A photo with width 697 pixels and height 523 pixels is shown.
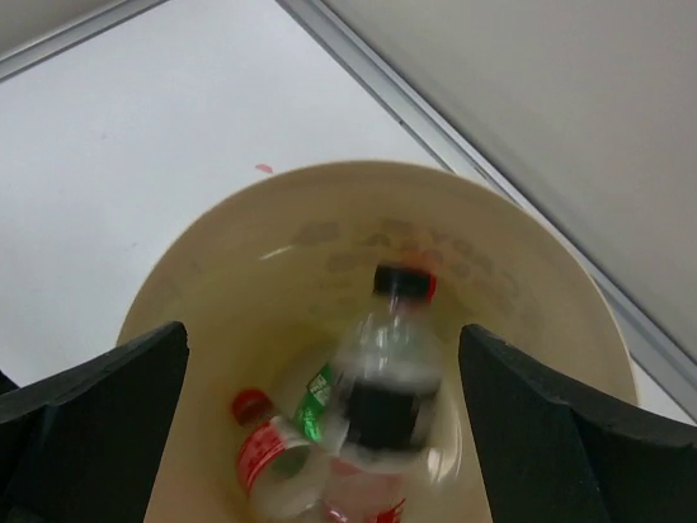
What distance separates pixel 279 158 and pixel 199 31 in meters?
0.23

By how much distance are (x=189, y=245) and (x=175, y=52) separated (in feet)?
1.55

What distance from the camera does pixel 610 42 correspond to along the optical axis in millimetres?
344

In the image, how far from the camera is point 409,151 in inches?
21.81

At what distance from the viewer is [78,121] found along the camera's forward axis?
578 millimetres

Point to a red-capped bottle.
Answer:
(263, 452)

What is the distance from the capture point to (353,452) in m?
0.26

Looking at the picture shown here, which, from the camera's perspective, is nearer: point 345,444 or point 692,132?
point 345,444

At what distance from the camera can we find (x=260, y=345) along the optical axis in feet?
1.15

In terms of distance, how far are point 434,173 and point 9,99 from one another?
58.8cm

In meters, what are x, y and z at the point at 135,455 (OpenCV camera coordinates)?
(-0.048, 0.044, 0.110)

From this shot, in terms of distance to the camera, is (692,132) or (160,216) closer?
(692,132)

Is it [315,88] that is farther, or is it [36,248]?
[315,88]

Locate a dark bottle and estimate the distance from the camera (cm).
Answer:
[390,376], 26.1 cm

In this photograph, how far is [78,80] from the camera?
605mm

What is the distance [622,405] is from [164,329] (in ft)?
0.36

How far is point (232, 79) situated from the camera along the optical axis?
60.1cm

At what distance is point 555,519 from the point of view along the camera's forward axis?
83 millimetres

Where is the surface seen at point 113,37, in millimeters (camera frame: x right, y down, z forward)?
(-302, -288, 635)
